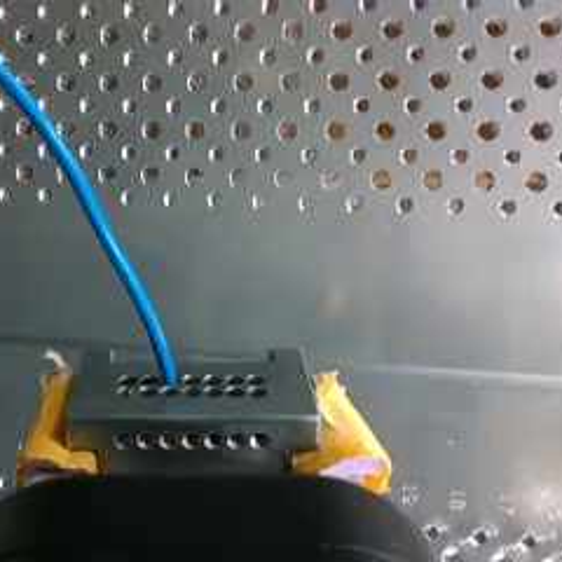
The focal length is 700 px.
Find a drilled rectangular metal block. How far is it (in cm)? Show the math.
Location: (225, 422)
Opposite edges: (68, 413), (314, 410)
Apparent size = √((314 - 68)² + (413 - 410)²) = 246 px
Actual size ≈ 4.0 cm
Distance from the camera = focal length × actual size / apparent size = 700 × 4.0 / 246 = 11.4 cm
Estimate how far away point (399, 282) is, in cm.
30.0
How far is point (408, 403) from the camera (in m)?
0.30
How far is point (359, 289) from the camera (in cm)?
30.4
